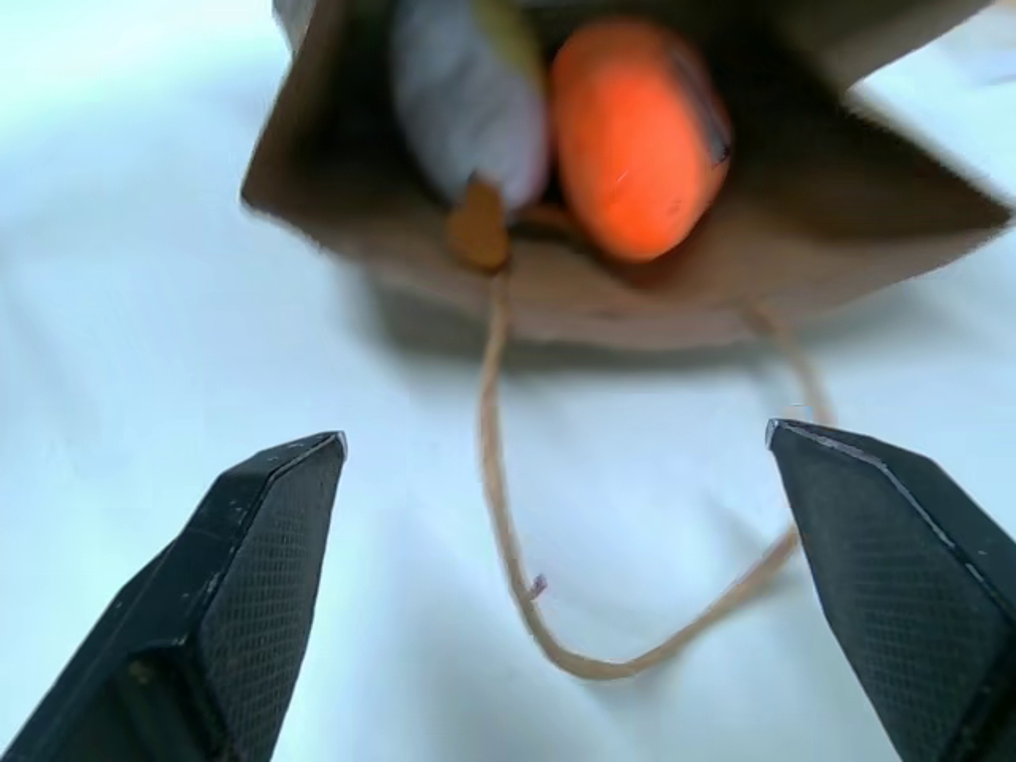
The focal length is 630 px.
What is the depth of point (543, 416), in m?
0.17
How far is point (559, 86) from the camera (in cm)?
17.6
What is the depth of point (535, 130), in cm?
17.2
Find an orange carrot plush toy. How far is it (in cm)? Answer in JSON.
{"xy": [640, 118], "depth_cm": 16.7}
